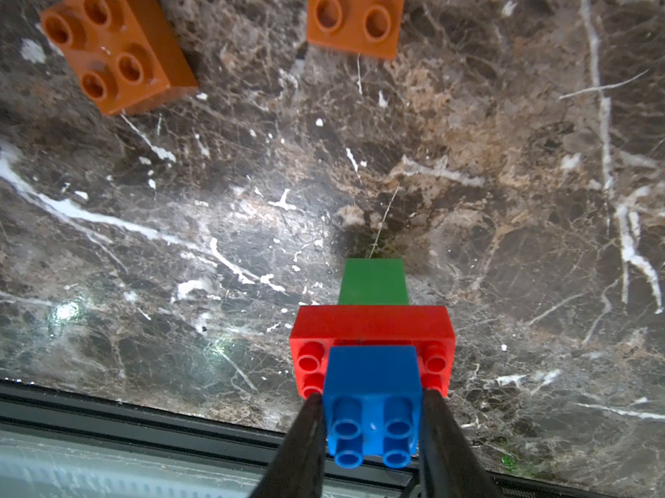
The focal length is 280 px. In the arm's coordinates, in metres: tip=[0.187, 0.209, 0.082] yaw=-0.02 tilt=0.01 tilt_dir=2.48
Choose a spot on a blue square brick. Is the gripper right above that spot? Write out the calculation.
Blue square brick: at (371, 388)
Going straight down, the gripper lands at: (376, 406)
Gap right in the picture: about -0.001 m
Gap up in the picture: about 0.012 m
Picture right, in the arm's axes = (cos(yaw), sin(yaw)) = (cos(-0.02), sin(-0.02)) = (1.000, -0.020)
Picture up, in the arm's axes = (-sin(yaw), cos(yaw)) = (0.020, 1.000)
Move = gap right * picture right + gap up * picture up = -0.001 * (1.000, -0.020) + 0.012 * (0.020, 1.000) = (-0.001, 0.012) m
Target = tip + move = (0.187, 0.209) + (-0.001, 0.012) = (0.186, 0.221) m
Length of the move = sqrt((-0.001)^2 + 0.012^2) = 0.012 m
Lined up (within 0.02 m)? 0.012 < 0.02, so yes
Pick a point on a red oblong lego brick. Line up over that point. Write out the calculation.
Red oblong lego brick: at (326, 325)
Going straight down, the gripper lands at: (376, 406)
Gap right in the picture: about -0.019 m
Gap up in the picture: about 0.014 m
Picture right, in the arm's axes = (cos(yaw), sin(yaw)) = (cos(-0.02), sin(-0.02)) = (1.000, -0.020)
Picture up, in the arm's axes = (-sin(yaw), cos(yaw)) = (0.020, 1.000)
Move = gap right * picture right + gap up * picture up = -0.019 * (1.000, -0.020) + 0.014 * (0.020, 1.000) = (-0.019, 0.014) m
Target = tip + move = (0.187, 0.209) + (-0.019, 0.014) = (0.168, 0.223) m
Length of the move = sqrt((-0.019)^2 + 0.014^2) = 0.024 m
Already lined up (within 0.02 m)? 0.024 >= 0.02, so no
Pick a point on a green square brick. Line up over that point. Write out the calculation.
Green square brick: at (373, 279)
Going straight down, the gripper lands at: (376, 406)
Gap right in the picture: about -0.002 m
Gap up in the picture: about 0.014 m
Picture right, in the arm's axes = (cos(yaw), sin(yaw)) = (cos(-0.02), sin(-0.02)) = (1.000, -0.020)
Picture up, in the arm's axes = (-sin(yaw), cos(yaw)) = (0.020, 1.000)
Move = gap right * picture right + gap up * picture up = -0.002 * (1.000, -0.020) + 0.014 * (0.020, 1.000) = (-0.002, 0.014) m
Target = tip + move = (0.187, 0.209) + (-0.002, 0.014) = (0.185, 0.223) m
Length of the move = sqrt((-0.002)^2 + 0.014^2) = 0.014 m
Already lined up (within 0.02 m)? 0.014 < 0.02, so yes
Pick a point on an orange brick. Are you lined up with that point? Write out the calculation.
Orange brick: at (113, 37)
Going straight down, the gripper lands at: (376, 406)
Gap right in the picture: about -0.093 m
Gap up in the picture: about 0.106 m
Picture right, in the arm's axes = (cos(yaw), sin(yaw)) = (cos(-0.02), sin(-0.02)) = (1.000, -0.020)
Picture up, in the arm's axes = (-sin(yaw), cos(yaw)) = (0.020, 1.000)
Move = gap right * picture right + gap up * picture up = -0.093 * (1.000, -0.020) + 0.106 * (0.020, 1.000) = (-0.091, 0.108) m
Target = tip + move = (0.187, 0.209) + (-0.091, 0.108) = (0.096, 0.317) m
Length of the move = sqrt((-0.091)^2 + 0.108^2) = 0.141 m
Lined up (within 0.02 m)? 0.141 >= 0.02, so no
